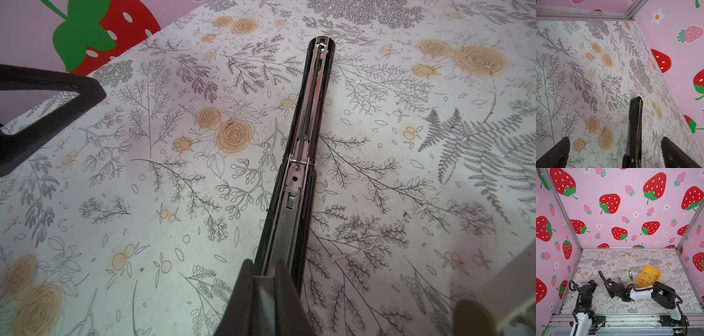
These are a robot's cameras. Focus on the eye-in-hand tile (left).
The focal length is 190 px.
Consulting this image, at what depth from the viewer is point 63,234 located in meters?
0.170

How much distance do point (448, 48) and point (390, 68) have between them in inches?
2.71

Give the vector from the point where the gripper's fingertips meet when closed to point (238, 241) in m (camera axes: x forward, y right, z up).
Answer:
(0.053, -0.020, -0.007)

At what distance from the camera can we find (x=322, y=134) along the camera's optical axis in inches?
7.11

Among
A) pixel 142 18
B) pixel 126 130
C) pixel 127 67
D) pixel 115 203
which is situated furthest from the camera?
pixel 142 18

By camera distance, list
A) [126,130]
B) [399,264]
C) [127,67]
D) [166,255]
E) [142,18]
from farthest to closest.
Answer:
[142,18] > [127,67] > [126,130] > [166,255] > [399,264]

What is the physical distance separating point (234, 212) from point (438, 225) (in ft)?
0.501

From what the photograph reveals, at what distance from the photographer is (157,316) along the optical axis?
133 mm

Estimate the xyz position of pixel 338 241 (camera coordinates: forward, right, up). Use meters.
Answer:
(0.139, 0.054, -0.054)

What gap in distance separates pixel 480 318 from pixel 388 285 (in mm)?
40

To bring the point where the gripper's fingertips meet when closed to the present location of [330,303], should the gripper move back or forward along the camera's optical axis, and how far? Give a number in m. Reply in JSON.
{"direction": "forward", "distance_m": 0.029}

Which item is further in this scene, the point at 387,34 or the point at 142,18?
the point at 142,18

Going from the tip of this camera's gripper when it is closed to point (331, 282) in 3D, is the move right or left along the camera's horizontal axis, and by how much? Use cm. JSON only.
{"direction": "right", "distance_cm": 4.7}

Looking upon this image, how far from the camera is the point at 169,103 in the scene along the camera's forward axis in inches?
8.91

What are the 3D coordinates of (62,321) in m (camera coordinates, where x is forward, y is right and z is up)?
(0.139, -0.151, -0.110)

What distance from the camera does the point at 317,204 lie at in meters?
0.153

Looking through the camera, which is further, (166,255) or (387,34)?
(387,34)

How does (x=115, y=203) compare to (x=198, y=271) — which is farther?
(x=115, y=203)

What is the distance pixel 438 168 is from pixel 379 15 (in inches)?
8.31

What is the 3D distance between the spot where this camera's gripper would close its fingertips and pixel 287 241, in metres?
0.029

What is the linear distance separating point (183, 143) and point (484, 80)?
1.004ft

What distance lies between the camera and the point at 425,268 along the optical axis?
4.93 inches

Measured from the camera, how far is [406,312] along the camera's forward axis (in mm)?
117

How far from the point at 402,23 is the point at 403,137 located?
0.538 feet

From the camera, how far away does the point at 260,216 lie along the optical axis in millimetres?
154

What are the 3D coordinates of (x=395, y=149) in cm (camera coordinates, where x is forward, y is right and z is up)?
(16.4, 11.4, 1.1)

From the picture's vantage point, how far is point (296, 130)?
0.155m
